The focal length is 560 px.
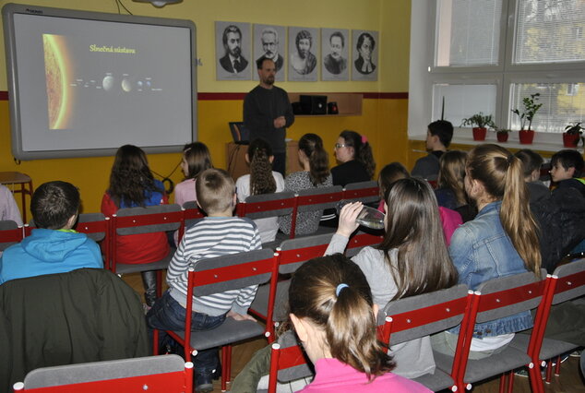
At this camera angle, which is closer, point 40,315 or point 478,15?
point 40,315

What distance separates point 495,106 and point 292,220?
163 inches

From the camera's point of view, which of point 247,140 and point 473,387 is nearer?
point 473,387

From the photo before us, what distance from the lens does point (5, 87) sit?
16.9 feet

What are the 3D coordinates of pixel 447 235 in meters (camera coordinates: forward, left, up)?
(2.61, -0.72, -0.18)

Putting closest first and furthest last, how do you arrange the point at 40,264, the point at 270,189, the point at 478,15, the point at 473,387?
1. the point at 40,264
2. the point at 473,387
3. the point at 270,189
4. the point at 478,15

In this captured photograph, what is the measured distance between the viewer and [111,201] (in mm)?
3396

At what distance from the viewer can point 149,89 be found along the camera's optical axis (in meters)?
5.93

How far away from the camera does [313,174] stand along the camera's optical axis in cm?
398

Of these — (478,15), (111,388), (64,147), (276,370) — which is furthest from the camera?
(478,15)

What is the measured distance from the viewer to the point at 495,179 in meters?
2.27

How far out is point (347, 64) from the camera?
23.6ft

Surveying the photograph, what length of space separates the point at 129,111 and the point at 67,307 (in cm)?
443

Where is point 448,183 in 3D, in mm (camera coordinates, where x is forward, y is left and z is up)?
(3305, -924, 79)

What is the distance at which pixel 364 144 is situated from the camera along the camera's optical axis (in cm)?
437

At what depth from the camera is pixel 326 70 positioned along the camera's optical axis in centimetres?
702

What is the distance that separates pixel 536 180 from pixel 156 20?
4.03 m

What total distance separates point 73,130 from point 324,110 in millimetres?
2887

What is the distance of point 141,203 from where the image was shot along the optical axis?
3.39 metres

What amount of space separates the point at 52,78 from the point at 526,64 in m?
5.09

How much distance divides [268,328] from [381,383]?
57.5 inches

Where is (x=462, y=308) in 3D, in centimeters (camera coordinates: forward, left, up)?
(190, -58, -38)

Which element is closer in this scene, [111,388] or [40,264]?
[111,388]
